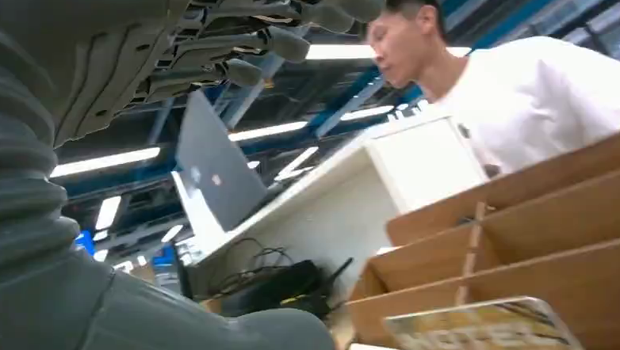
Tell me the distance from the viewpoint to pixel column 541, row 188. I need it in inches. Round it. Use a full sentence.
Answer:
The depth of pixel column 541, row 188 is 8 inches.
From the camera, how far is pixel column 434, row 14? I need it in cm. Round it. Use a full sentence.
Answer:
The z-distance from the camera to pixel column 434, row 14 is 75 centimetres.
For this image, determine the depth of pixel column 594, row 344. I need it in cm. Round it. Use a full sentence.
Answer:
Pixel column 594, row 344 lies at roughly 13 centimetres from the camera.
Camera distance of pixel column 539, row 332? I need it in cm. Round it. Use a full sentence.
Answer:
The depth of pixel column 539, row 332 is 9 centimetres.
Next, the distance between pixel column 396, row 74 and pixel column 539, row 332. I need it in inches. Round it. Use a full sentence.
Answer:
Pixel column 396, row 74 and pixel column 539, row 332 are 30 inches apart.
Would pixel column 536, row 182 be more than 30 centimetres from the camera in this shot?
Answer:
No
